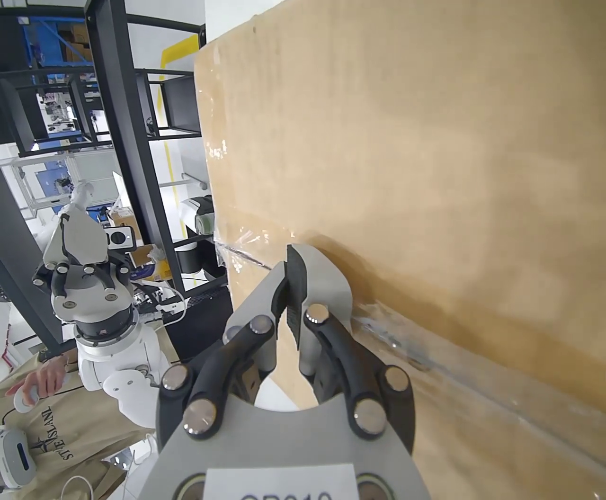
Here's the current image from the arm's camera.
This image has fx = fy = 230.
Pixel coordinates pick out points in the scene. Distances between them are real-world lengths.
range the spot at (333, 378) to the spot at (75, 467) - 909 mm.
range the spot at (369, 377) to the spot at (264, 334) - 35 mm.
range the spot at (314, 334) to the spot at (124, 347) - 318 mm.
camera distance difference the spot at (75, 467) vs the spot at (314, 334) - 437 mm.
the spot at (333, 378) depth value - 70 mm.
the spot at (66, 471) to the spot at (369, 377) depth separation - 438 mm.
